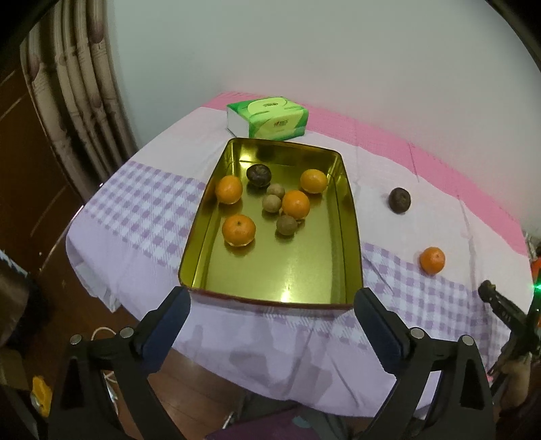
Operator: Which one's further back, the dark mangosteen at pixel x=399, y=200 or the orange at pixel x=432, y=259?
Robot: dark mangosteen
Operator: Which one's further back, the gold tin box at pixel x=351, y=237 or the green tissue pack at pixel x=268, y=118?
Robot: green tissue pack
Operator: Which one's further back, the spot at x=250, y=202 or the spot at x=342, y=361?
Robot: spot at x=250, y=202
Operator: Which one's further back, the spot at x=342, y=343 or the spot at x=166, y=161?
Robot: spot at x=166, y=161
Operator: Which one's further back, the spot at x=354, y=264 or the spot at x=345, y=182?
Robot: spot at x=345, y=182
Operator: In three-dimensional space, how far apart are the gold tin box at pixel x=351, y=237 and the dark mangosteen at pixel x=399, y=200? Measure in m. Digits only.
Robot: 0.14
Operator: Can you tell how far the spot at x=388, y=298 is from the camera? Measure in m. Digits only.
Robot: 0.22
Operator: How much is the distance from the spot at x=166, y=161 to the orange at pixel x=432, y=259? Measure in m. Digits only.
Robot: 0.47
